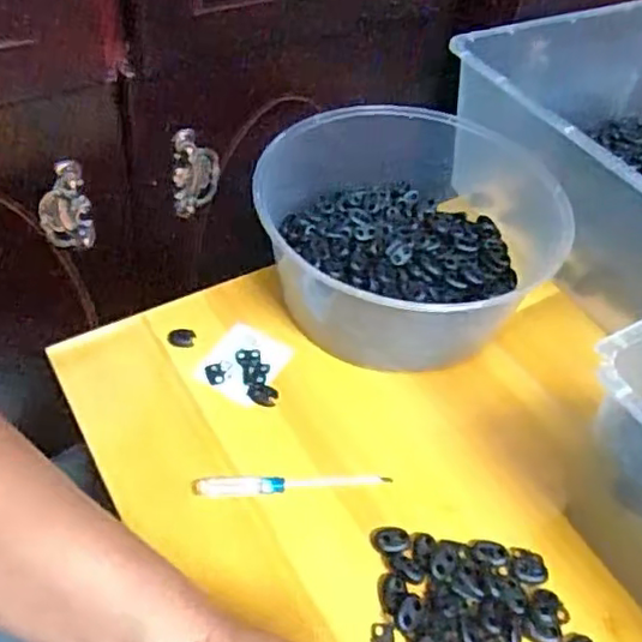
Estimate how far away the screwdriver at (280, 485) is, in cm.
44.9
